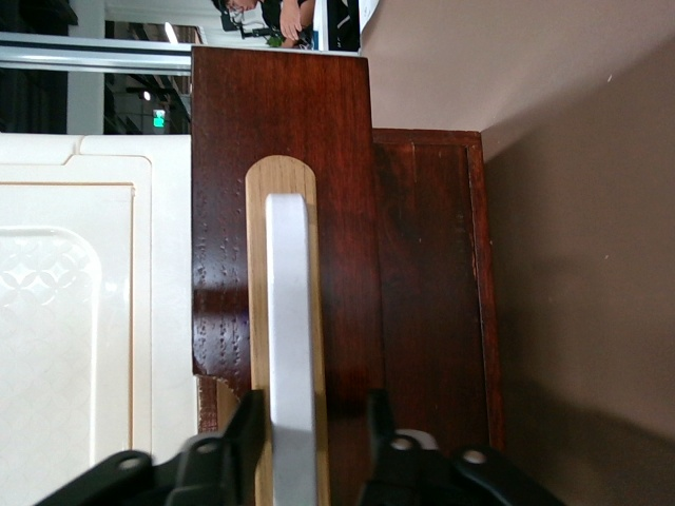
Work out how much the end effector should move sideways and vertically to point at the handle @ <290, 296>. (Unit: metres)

0.006 m to the left / 0.042 m up

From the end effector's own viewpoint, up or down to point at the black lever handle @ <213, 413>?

black lever handle not visible

